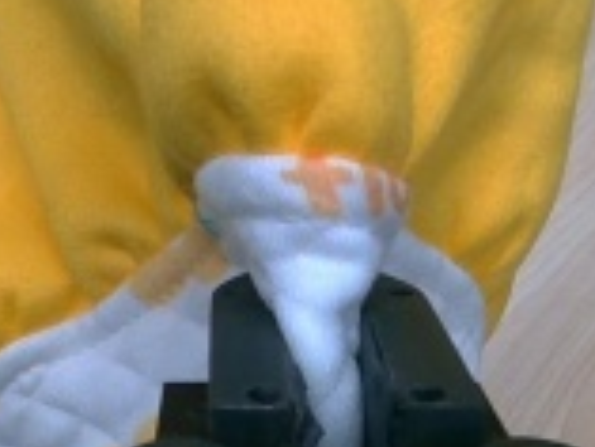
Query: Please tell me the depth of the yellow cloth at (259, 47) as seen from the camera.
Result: Its depth is about 84 millimetres.
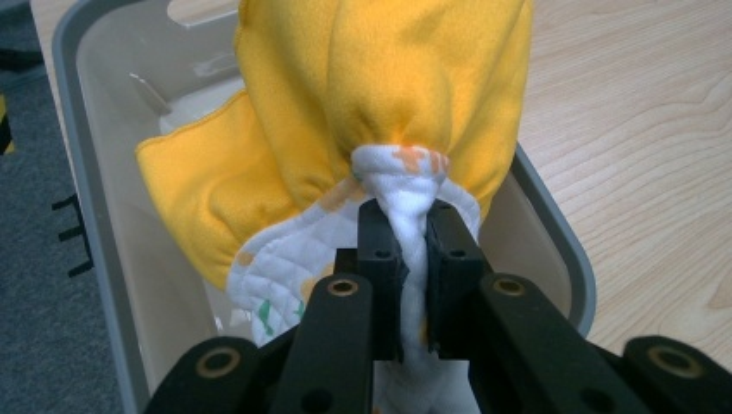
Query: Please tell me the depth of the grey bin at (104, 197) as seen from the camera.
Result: Its depth is about 175 millimetres.
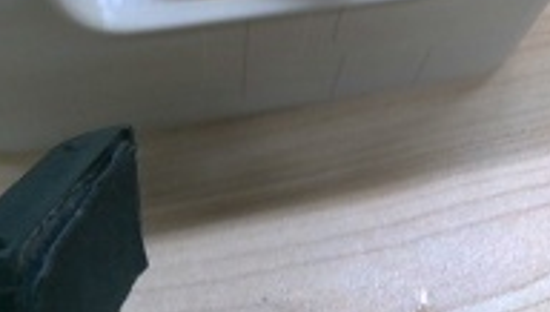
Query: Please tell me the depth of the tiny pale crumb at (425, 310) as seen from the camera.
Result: Its depth is about 146 millimetres.
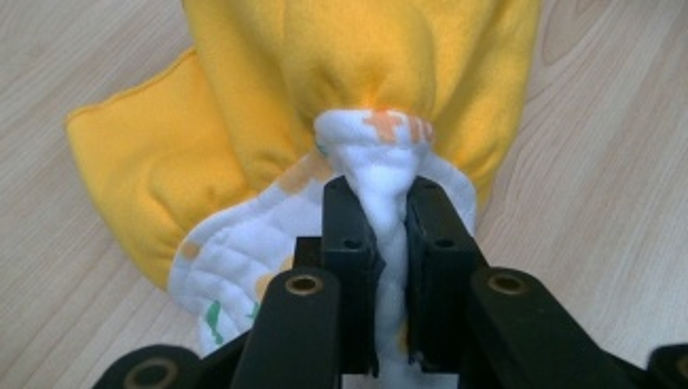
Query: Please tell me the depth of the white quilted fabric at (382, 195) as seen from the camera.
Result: Its depth is about 88 millimetres.
